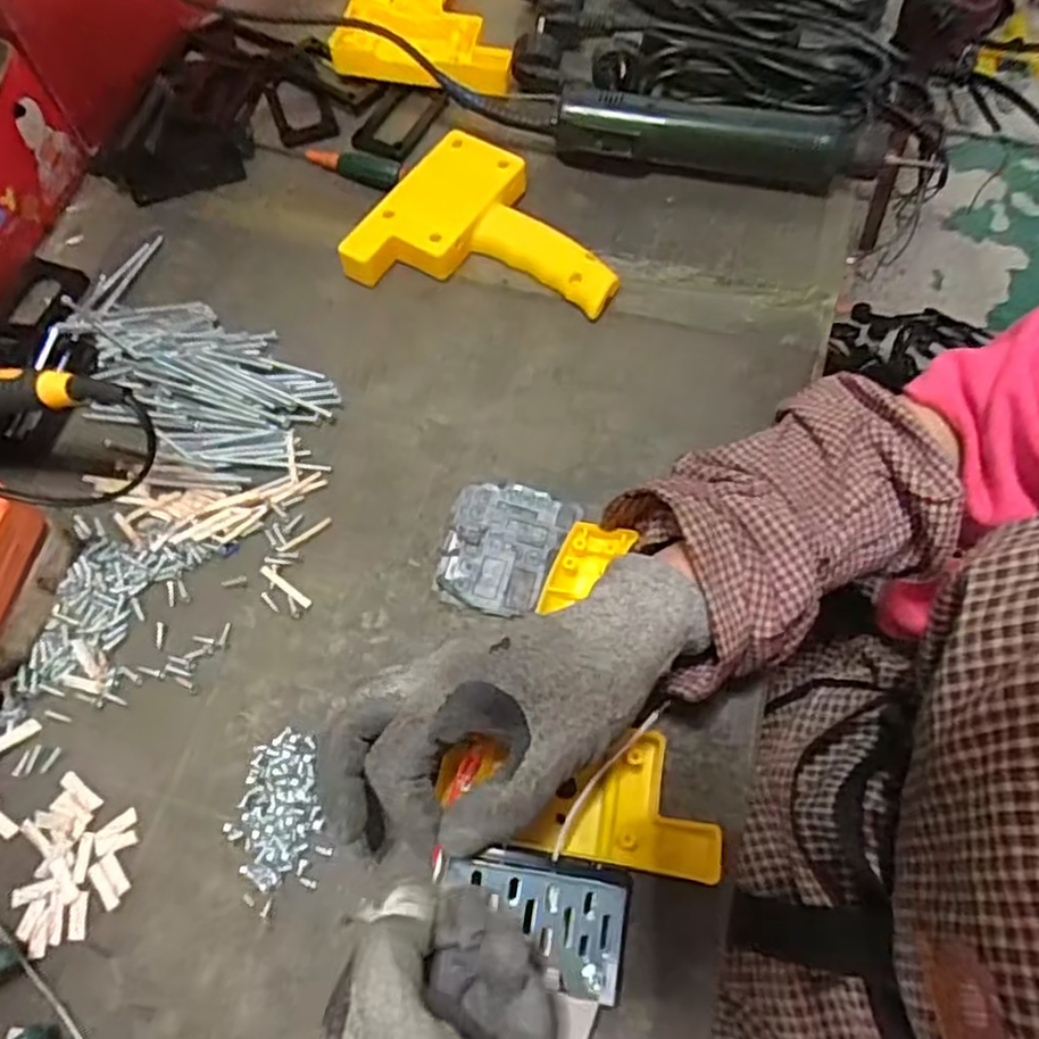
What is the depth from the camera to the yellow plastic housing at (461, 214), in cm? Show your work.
Edges: (339, 243), (619, 286)
Real size across the view ≈ 18.2 cm
Size in the image = √((619 - 339)² + (286 - 243)²) = 283 px
Focal length ≈ 770 px
Depth = focal length × real size / size in the image = 770 × 18.2 / 283 = 49.5 cm
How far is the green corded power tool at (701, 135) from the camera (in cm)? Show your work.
Edges: (555, 126), (884, 161)
Real size across the view ≈ 22.0 cm
Size in the image = √((884 - 555)² + (161 - 126)²) = 331 px
Depth = focal length × real size / size in the image = 770 × 22.0 / 331 = 51.2 cm
